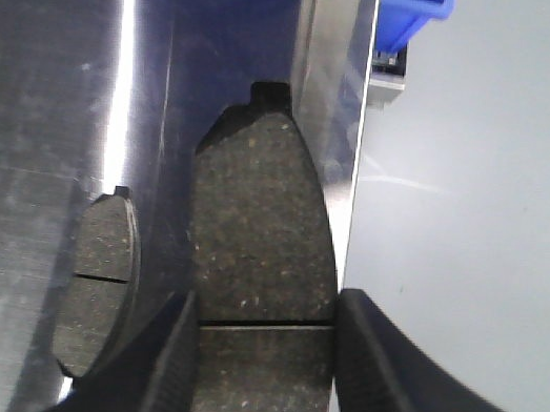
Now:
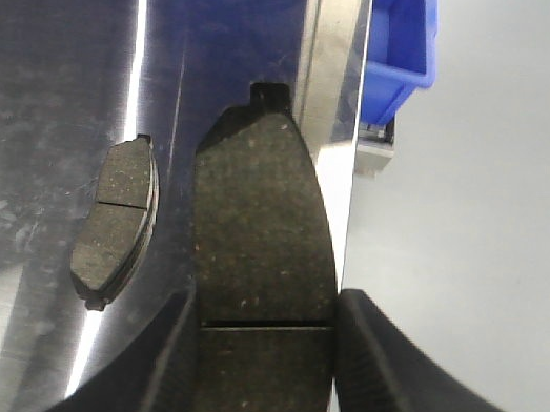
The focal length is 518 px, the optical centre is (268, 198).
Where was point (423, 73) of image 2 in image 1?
[440, 1]
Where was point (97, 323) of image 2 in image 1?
hidden
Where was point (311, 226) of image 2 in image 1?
moved
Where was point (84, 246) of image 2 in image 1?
[64, 328]
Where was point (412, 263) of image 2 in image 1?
[419, 193]
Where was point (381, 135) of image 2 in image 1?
[392, 63]
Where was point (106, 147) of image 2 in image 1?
[82, 202]
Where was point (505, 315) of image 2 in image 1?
[508, 245]
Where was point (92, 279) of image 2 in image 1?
[75, 364]
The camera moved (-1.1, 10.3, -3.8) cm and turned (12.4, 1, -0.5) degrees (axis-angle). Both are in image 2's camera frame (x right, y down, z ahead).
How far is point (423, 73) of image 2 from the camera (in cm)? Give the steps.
Match in image 1: (440, 1)
Lens distortion: small
With the camera's turn undone = (440, 1) rotated by (-12.4, -1, 0.5) degrees = (422, 123)
Disparity in y = 123 - 73 = 50 px
Pixels from centre = 123 - 198 = -75 px
Depth = (focal length * move down - pixels from centre * move ahead) / disparity = (518 * 10.3 - (-75) * (-3.8)) / 50 = (5335.4 - 285) / 50 = 5050.4 / 50 = 101.0 cm
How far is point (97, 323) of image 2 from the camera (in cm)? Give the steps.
Match in image 1: hidden, so can't triangulate
Depth by eye: about 29.4 cm
